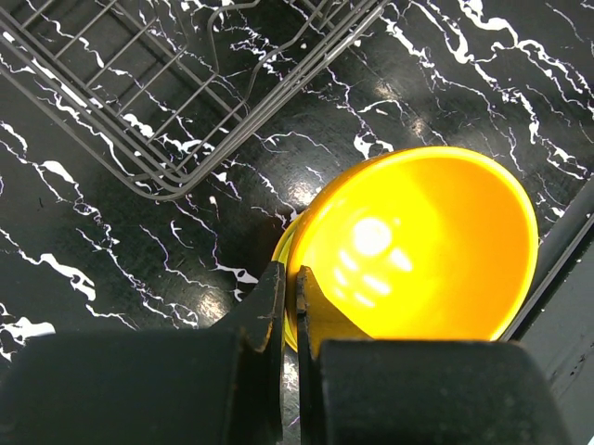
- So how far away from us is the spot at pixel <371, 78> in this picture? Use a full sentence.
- The spot at pixel <371, 78> appears at a camera distance of 321 mm.
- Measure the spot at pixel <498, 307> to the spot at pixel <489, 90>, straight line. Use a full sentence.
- The real-world distance between the spot at pixel <498, 307> and the spot at pixel <489, 90> is approximately 256 mm.
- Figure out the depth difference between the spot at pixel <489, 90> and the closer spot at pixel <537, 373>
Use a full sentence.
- The difference in camera distance, the spot at pixel <489, 90> minus the spot at pixel <537, 373>, is 304 mm.
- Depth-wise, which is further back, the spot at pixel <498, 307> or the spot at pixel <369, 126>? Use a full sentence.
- As for the spot at pixel <498, 307> and the spot at pixel <369, 126>, the farther away is the spot at pixel <369, 126>.
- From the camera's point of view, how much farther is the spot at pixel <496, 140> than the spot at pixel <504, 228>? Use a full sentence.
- The offset in depth of the spot at pixel <496, 140> relative to the spot at pixel <504, 228> is 179 mm.
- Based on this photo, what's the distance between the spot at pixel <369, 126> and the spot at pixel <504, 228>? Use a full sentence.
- The estimated distance from the spot at pixel <504, 228> to the spot at pixel <369, 126> is 186 mm.
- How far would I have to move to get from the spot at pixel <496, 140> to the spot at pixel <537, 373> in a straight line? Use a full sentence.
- The distance of the spot at pixel <496, 140> from the spot at pixel <537, 373> is about 358 mm.
